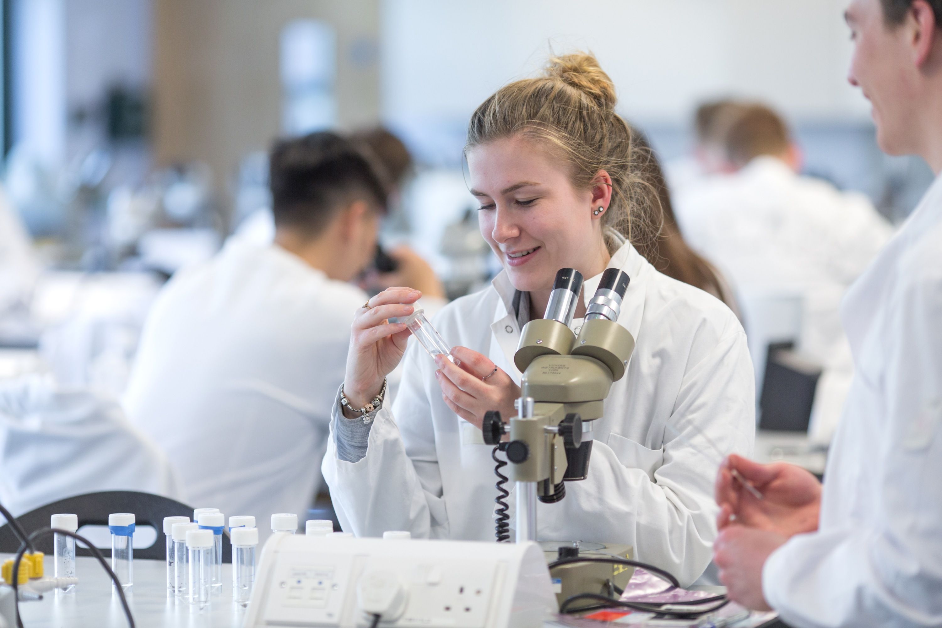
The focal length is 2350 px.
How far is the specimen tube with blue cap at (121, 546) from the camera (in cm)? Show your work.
Edges: (126, 513), (126, 590)
True size ≈ 8.4 cm
Apparent size = 590 - 513 = 77 px
Depth = focal length · true size / apparent size = 2350 · 8.4 / 77 = 256.4 cm
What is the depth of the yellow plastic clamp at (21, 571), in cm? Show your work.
Edges: (23, 554), (23, 584)
True size ≈ 3.0 cm
Apparent size = 584 - 554 = 30 px
Depth = focal length · true size / apparent size = 2350 · 3.0 / 30 = 235.0 cm
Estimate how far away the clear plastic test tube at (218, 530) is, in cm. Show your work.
Edges: (213, 512), (213, 593)
True size ≈ 8.7 cm
Apparent size = 593 - 512 = 81 px
Depth = focal length · true size / apparent size = 2350 · 8.7 / 81 = 252.4 cm
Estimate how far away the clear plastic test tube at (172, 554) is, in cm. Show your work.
Edges: (181, 515), (167, 589)
True size ≈ 8.1 cm
Apparent size = √((181 - 167)² + (589 - 515)²) = 75 px
Depth = focal length · true size / apparent size = 2350 · 8.1 / 75 = 253.8 cm
